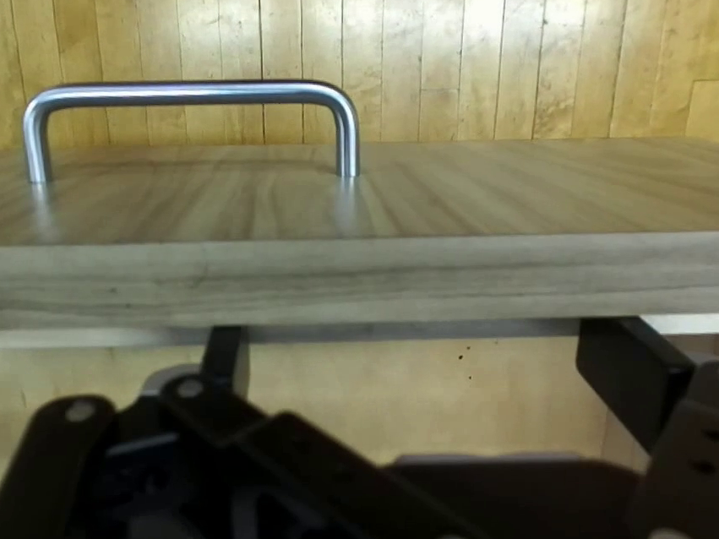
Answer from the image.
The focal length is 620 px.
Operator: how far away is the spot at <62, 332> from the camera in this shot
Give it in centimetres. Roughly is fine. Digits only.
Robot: 13
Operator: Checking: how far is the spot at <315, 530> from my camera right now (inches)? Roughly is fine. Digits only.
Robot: 3
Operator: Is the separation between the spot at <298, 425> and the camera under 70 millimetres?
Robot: no
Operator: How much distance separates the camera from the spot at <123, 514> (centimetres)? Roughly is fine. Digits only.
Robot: 11
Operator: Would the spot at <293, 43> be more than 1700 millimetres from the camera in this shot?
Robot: no
